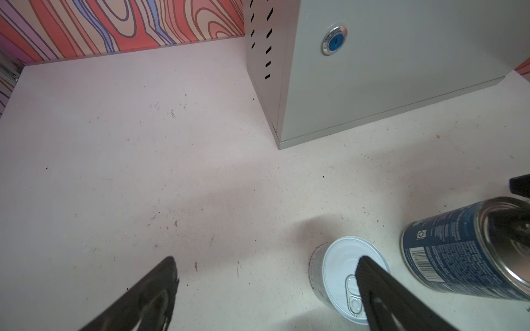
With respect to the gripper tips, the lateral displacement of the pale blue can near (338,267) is 8 centimeters right.
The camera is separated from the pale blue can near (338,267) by 20 centimeters.
